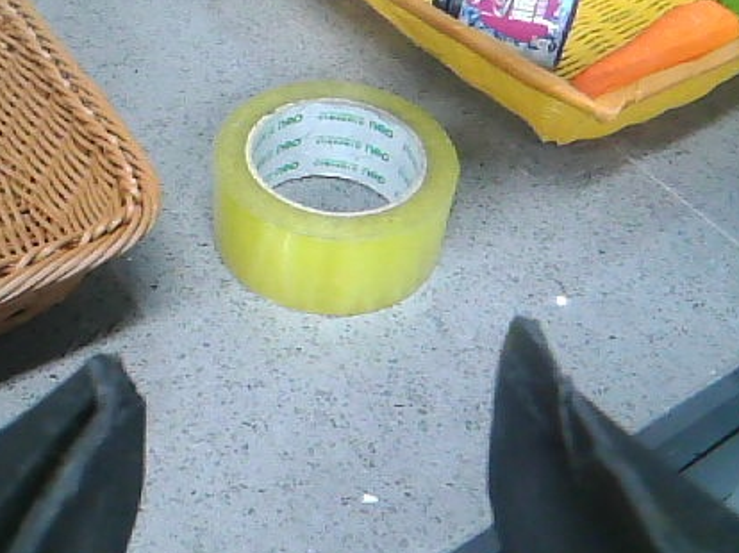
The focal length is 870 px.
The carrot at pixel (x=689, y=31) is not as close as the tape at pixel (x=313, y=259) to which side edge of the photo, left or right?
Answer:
Left.
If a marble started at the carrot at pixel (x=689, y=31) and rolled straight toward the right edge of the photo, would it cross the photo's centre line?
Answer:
No.
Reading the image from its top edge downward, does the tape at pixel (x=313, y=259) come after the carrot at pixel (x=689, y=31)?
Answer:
Yes.
